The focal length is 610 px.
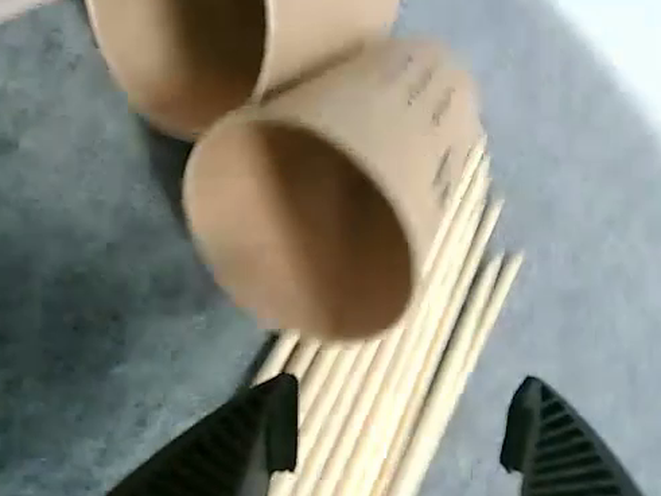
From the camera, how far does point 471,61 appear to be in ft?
1.091

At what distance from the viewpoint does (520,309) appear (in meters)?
0.285

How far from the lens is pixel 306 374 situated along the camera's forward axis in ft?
0.646

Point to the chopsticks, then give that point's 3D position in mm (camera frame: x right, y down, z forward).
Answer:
(383,406), at (18, 56, 211)

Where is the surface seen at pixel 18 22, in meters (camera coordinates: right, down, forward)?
(-0.093, -0.067, 0.185)

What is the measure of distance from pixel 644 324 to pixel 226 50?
0.915 ft

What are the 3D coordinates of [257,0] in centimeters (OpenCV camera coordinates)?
(-2.8, -9.5, 23.7)

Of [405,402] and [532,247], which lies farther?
[532,247]

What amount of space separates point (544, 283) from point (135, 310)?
0.683ft

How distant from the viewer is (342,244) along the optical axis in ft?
0.687

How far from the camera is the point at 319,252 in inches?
8.15

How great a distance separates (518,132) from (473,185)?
0.071m

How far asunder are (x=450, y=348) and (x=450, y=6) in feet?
0.648

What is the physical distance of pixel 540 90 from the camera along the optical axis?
1.207 ft

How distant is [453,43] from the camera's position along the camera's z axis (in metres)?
0.327

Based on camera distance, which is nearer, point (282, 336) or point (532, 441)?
point (532, 441)

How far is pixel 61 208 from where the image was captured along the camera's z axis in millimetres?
173
